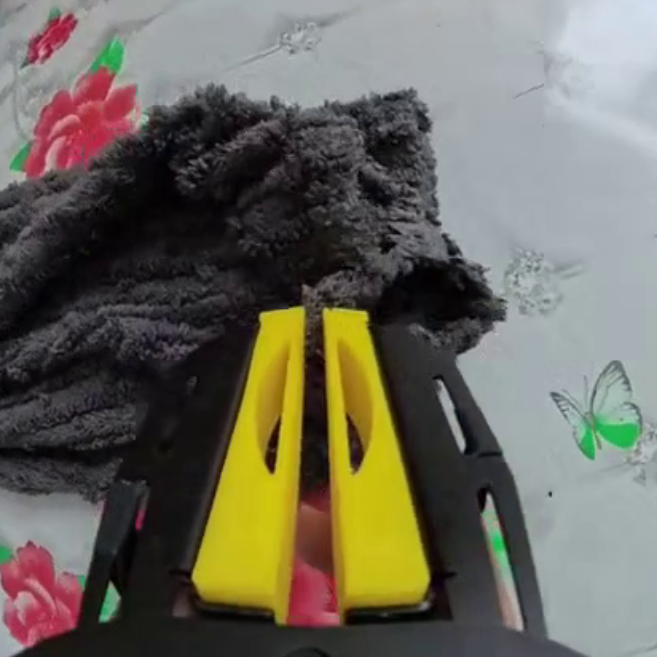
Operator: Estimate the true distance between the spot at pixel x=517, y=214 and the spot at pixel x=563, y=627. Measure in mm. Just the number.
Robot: 247
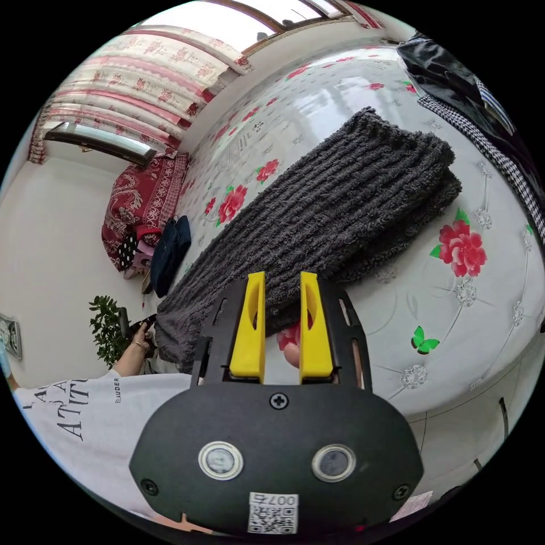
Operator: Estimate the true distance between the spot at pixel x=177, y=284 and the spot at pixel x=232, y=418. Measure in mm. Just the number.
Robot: 600
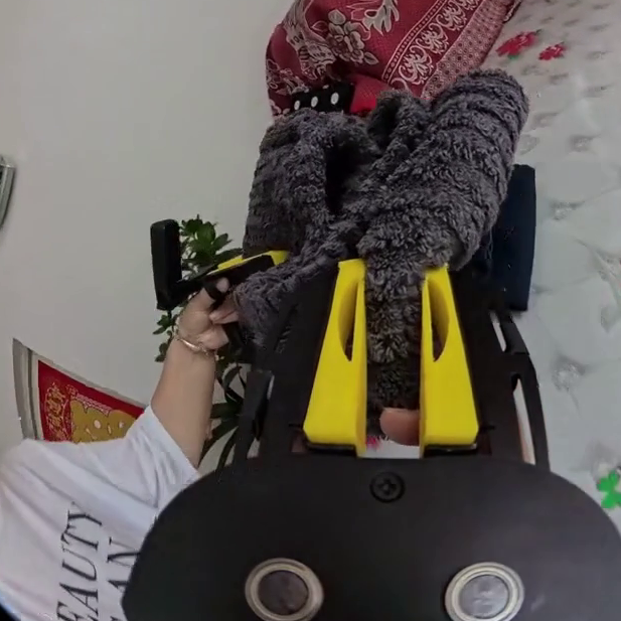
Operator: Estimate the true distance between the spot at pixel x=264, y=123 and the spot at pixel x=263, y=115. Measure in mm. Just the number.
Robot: 40
